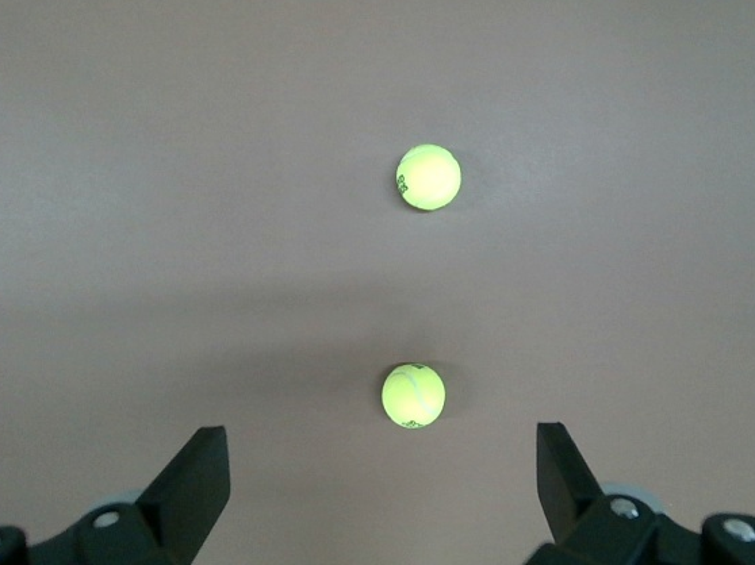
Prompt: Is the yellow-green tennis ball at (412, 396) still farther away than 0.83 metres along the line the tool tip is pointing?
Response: Nope.

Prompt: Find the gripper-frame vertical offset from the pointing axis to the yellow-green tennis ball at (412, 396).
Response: Down: 0.141 metres.

